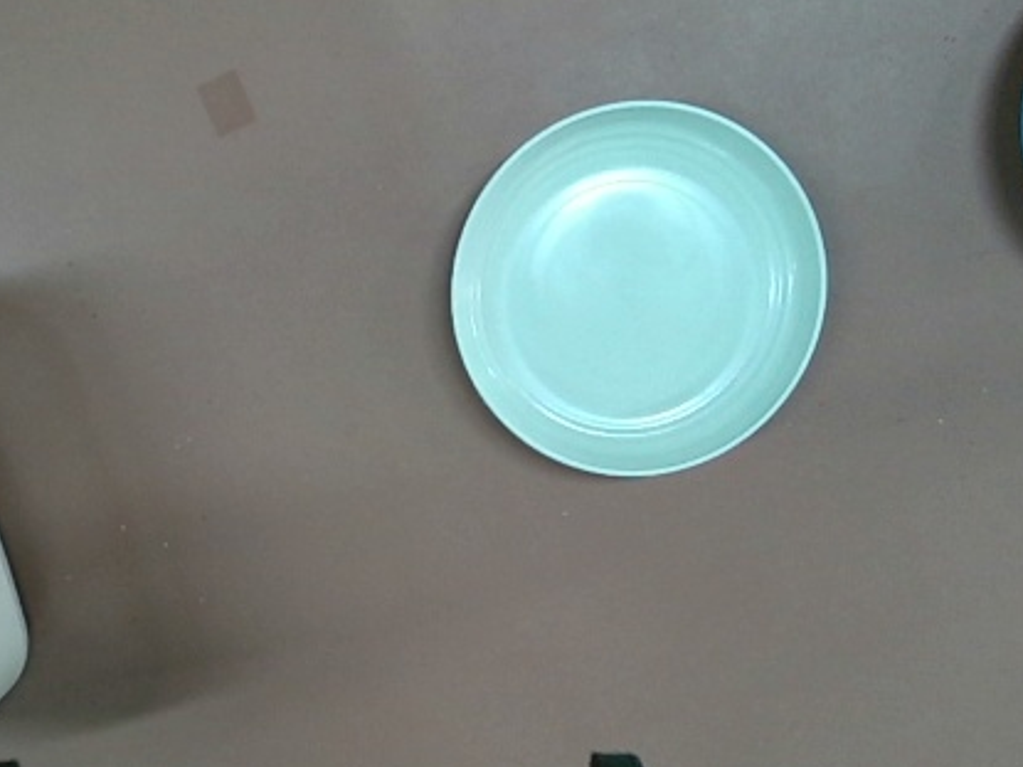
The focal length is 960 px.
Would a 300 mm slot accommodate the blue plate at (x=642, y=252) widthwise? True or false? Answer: true
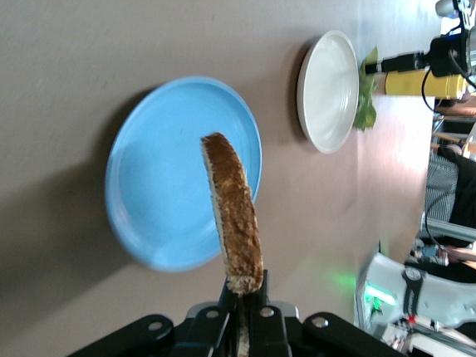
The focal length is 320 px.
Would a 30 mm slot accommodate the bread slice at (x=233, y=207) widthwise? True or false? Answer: true
